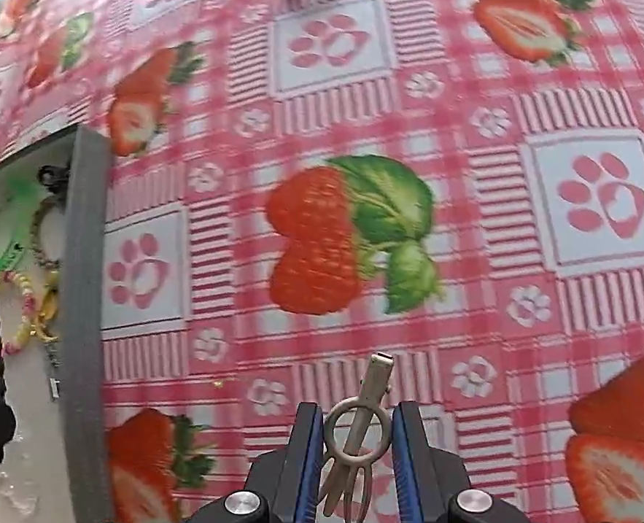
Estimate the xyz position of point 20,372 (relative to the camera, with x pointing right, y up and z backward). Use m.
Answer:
(-0.217, -0.072, -0.261)

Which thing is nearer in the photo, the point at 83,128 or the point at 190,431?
the point at 190,431

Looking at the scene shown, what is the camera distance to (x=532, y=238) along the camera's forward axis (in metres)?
0.19

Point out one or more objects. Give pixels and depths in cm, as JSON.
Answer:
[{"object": "tablecloth", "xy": [512, 260], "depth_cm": 19.2}, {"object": "silver clip", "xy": [356, 441], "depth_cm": 12.0}]

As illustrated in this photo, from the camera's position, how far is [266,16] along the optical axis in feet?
0.88

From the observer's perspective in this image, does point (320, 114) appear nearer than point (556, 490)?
No

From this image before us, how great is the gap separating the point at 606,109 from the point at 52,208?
35.4 cm

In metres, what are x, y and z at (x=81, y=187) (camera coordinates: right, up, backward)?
(-0.148, 0.048, -0.246)

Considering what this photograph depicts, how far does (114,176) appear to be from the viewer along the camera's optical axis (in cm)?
27.4

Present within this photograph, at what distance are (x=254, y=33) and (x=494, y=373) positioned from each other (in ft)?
0.82

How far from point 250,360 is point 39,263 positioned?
178 mm

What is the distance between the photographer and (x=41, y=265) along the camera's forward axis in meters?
0.27

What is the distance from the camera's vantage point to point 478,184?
20.5 cm

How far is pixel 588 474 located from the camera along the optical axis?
0.16 metres

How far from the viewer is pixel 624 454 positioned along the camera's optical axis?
15.5 cm

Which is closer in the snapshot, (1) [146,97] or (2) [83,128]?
(2) [83,128]

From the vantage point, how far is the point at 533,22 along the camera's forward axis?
215 millimetres
